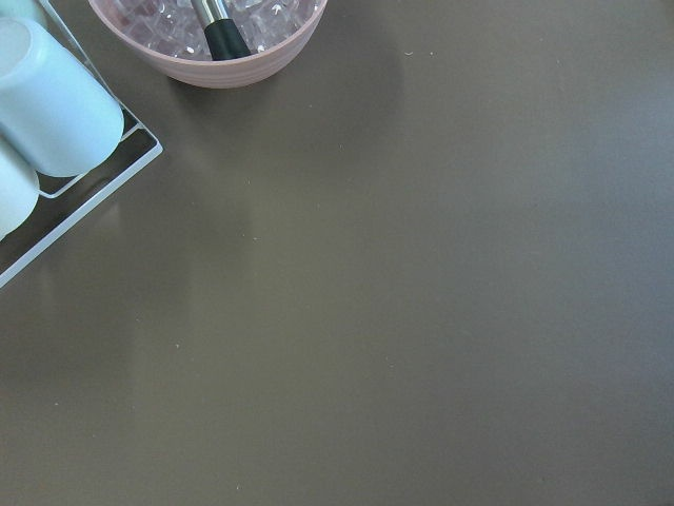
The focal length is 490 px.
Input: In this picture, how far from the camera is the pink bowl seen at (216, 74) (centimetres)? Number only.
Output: 38.5
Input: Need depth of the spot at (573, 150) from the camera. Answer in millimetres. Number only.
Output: 480
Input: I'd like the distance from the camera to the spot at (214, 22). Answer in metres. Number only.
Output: 0.387
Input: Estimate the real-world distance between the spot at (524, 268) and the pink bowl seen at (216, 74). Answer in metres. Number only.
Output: 0.316
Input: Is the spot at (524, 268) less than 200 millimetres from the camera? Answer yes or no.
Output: no
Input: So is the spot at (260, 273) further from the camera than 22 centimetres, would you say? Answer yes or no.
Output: yes
